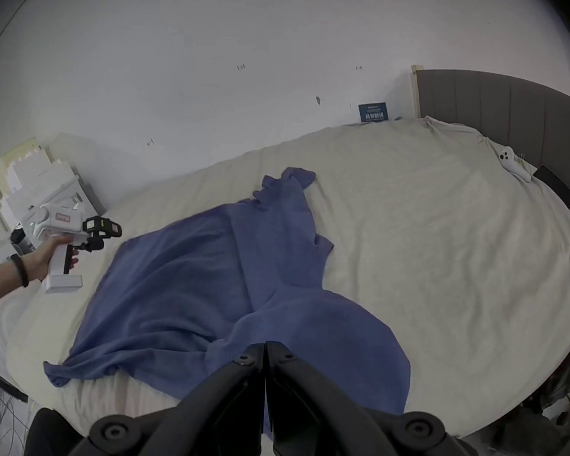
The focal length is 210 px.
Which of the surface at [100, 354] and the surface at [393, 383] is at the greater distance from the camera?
the surface at [100, 354]
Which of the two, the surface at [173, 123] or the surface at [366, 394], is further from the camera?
the surface at [173, 123]
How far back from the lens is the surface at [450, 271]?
about 232 mm
